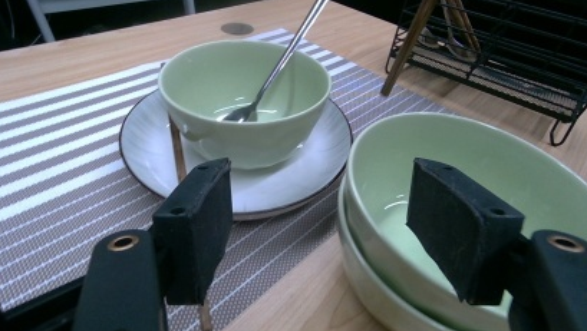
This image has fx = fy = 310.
[request] What's the range from the camera to the stacked green bowls at (389, 202)?
a) 13 cm
b) 20 cm
[reply] b) 20 cm
[request] Give the depth of the plate at (289, 175) relative to the camera.
a) 42 cm
b) 25 cm
c) 14 cm
d) 71 cm
[reply] b) 25 cm
[request] Report the depth value at the striped mat at (50, 148).
a) 25 cm
b) 49 cm
[reply] a) 25 cm
[request] Quick one: pixel (158, 240) or pixel (257, 58), which is farther out from the camera?
a) pixel (158, 240)
b) pixel (257, 58)
[reply] b) pixel (257, 58)
